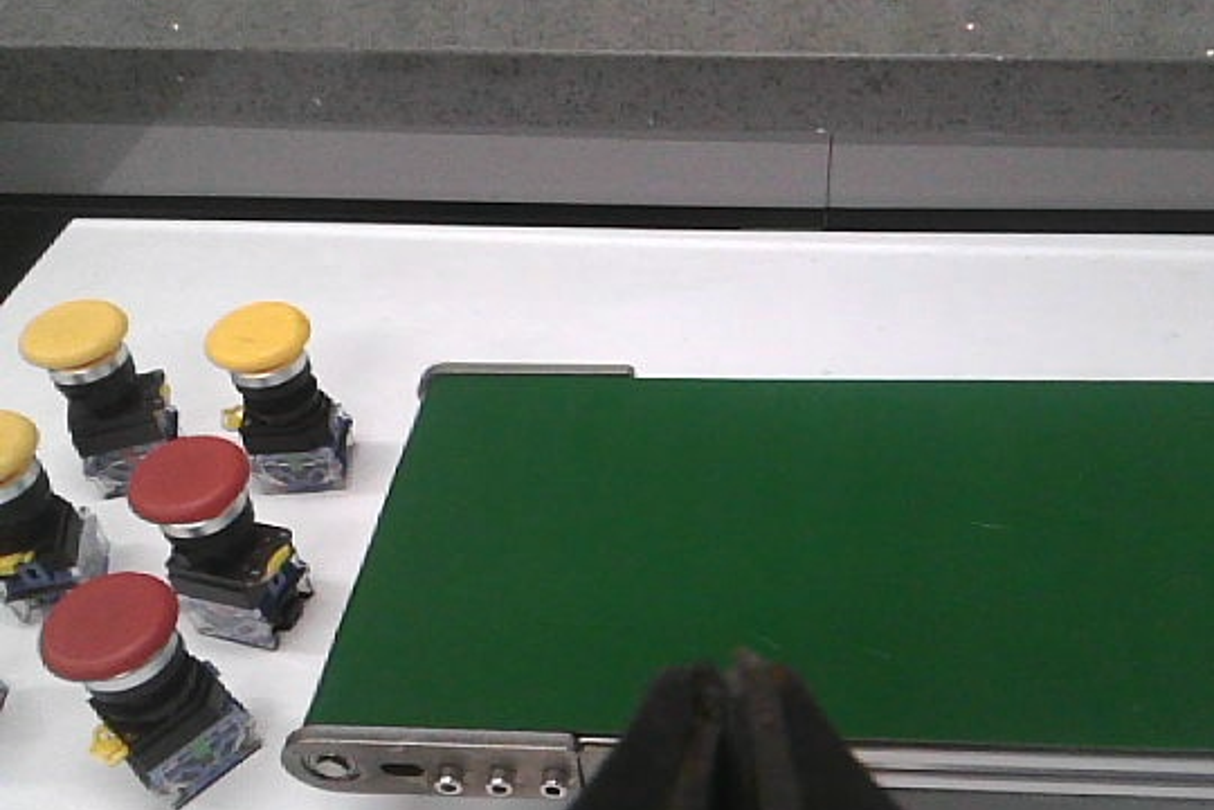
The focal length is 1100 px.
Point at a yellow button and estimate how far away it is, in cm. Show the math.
Location: (257, 338)
Edge pixels: (207, 338), (306, 338)
Span in pixels = 306 − 207 = 99 px
Real span ≈ 3.6 cm
Depth = focal length × real span ÷ span in pixels = 1100 × 3.6 ÷ 99 = 40.0 cm
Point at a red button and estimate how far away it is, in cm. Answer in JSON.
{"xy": [113, 624], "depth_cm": 32.1}
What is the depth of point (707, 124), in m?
0.55
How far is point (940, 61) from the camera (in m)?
0.51
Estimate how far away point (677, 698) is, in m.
0.10
